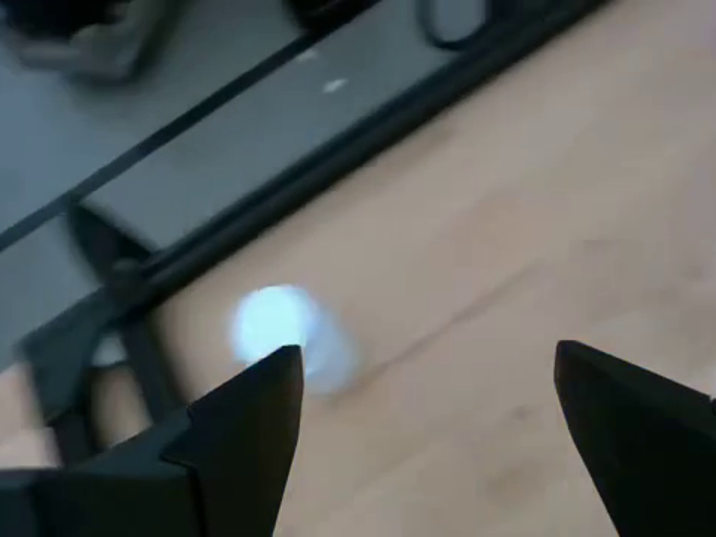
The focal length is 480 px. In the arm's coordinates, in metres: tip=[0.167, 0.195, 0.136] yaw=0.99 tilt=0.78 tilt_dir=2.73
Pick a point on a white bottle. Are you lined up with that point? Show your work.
White bottle: at (279, 318)
Where the gripper would land if lowered vertically: (452, 429)
Gap right in the image ≈ -0.068 m
Gap up in the image ≈ 0.040 m
Image right, in the arm's axes = (cos(yaw), sin(yaw)) = (cos(0.99), sin(0.99)) = (0.549, 0.836)
Image up, in the arm's axes = (-sin(yaw), cos(yaw)) = (-0.836, 0.549)
Move = gap right × image right + gap up × image up = -0.068 × (0.549, 0.836) + 0.040 × (-0.836, 0.549) = (-0.071, -0.035) m
Target = tip + move = (0.167, 0.195) + (-0.071, -0.035) = (0.096, 0.160) m
Distance to move = √((-0.071)² + (-0.035)²) = 0.079 m
Lined up (within 0.02 m)? 0.079 ≥ 0.02, so no
